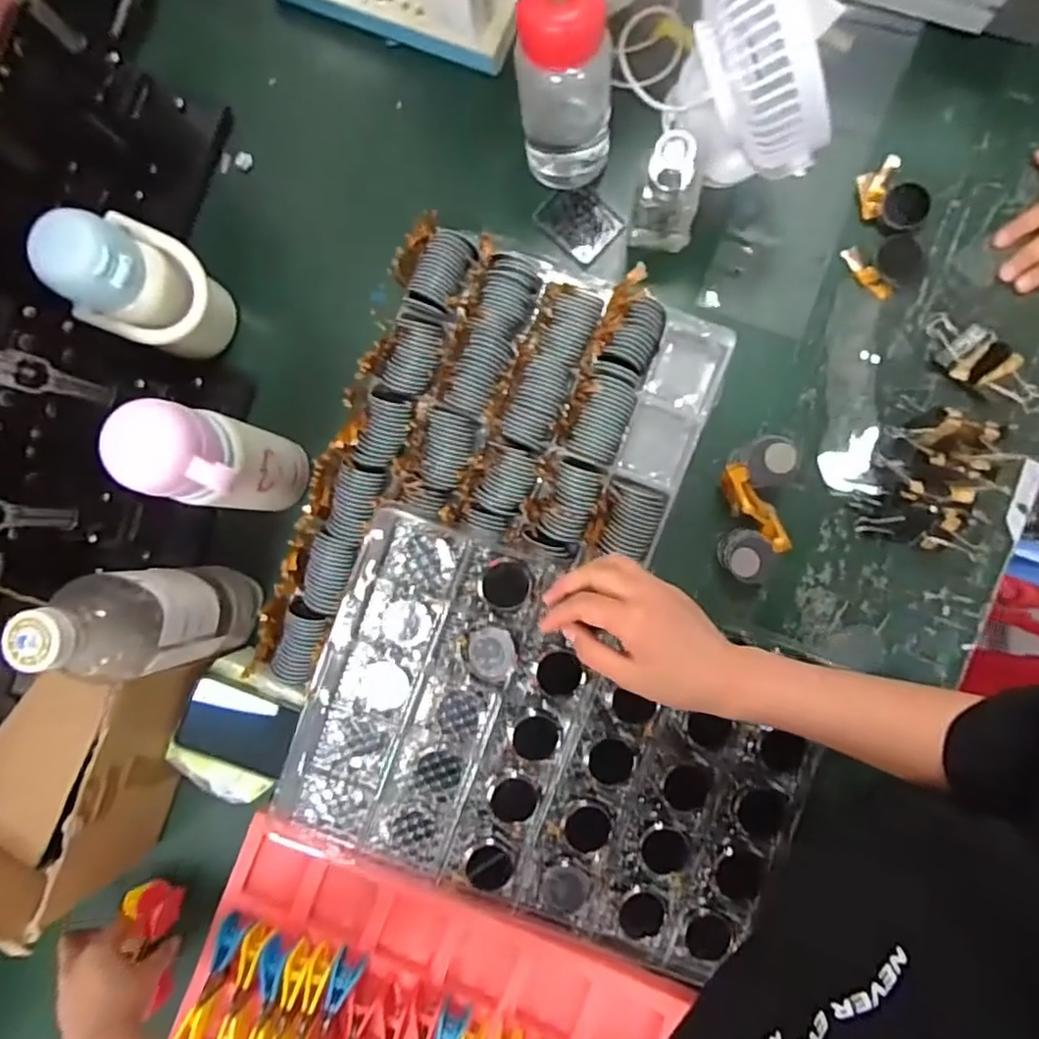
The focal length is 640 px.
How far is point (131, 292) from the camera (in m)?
0.51
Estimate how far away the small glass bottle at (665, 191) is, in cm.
55.5
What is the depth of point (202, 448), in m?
0.49
